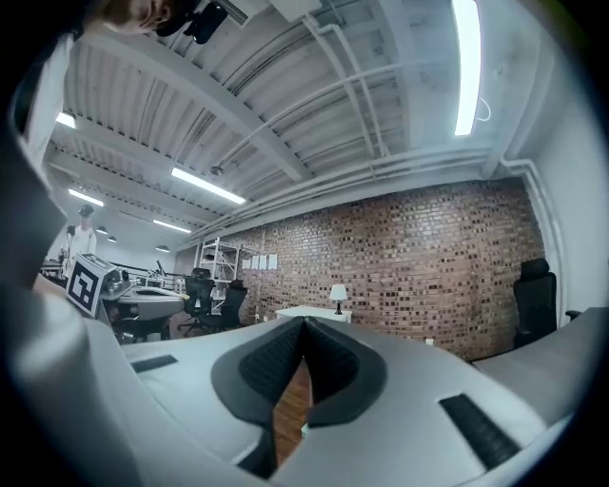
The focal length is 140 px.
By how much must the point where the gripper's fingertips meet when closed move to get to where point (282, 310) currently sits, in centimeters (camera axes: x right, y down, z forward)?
(-27.9, 83.0, 162.2)

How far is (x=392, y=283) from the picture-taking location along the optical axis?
1.54 metres

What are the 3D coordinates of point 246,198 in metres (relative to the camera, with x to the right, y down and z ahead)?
(-1.297, -0.985, 3.040)

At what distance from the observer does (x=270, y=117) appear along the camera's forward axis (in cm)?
133.7

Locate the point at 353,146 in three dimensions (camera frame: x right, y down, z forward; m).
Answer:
(0.677, -1.313, 1.716)

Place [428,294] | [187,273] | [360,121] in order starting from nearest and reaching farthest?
[360,121], [428,294], [187,273]

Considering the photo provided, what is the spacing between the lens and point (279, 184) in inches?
101.32

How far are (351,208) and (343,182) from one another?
429mm

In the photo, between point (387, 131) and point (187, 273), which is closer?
point (387, 131)

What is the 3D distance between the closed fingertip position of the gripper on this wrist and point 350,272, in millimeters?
1900

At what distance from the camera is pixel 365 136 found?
128.5 centimetres

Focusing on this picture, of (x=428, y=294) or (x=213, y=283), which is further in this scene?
(x=213, y=283)

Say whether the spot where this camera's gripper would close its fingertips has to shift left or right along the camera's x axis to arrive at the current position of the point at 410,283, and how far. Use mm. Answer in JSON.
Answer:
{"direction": "right", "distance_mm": 1253}

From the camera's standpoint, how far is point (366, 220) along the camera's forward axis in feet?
6.25

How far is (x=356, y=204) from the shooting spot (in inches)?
80.32

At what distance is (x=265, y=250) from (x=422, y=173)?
9.705 ft

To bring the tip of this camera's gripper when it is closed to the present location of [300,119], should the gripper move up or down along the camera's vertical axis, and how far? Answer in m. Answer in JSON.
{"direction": "up", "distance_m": 1.489}

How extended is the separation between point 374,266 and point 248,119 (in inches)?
88.54

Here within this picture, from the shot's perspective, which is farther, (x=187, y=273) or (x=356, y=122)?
(x=187, y=273)

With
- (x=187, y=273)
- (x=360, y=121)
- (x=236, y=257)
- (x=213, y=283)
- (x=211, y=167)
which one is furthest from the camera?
(x=187, y=273)

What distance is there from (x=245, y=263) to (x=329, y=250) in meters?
2.00

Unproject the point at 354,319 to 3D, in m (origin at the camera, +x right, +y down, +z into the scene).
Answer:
(0.649, 1.004, 1.678)

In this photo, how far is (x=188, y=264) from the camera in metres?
4.93

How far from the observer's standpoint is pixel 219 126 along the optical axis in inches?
52.89

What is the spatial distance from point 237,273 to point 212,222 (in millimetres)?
1604

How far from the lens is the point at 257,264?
2.86 meters

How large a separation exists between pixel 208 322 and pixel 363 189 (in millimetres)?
2942
